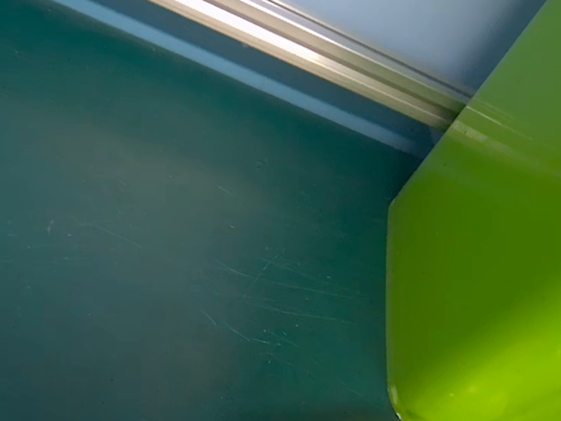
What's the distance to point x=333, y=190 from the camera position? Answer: 17.7 in
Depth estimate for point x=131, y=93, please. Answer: 16.0 in
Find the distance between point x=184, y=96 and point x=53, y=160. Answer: 5.2 in
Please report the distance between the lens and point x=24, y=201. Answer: 12.1 in
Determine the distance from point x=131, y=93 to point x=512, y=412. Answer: 13.2 in
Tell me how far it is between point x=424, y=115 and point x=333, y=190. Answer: 3.7 in
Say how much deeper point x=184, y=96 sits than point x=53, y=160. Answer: 3.8 in
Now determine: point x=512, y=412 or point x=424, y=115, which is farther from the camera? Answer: point x=424, y=115
